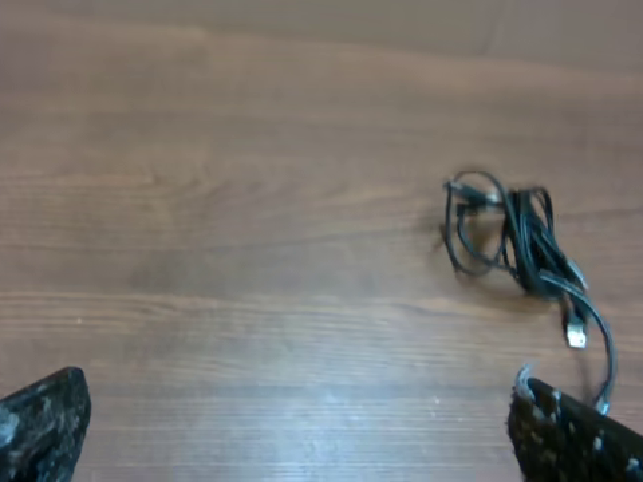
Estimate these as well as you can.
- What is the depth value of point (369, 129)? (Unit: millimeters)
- 481 millimeters
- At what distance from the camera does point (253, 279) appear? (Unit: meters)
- 0.357 meters
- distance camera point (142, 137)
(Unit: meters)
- 0.423 meters
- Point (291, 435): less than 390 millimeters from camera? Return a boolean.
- True
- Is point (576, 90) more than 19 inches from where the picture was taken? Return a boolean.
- True
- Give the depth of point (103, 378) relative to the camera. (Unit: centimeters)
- 29.6 centimeters
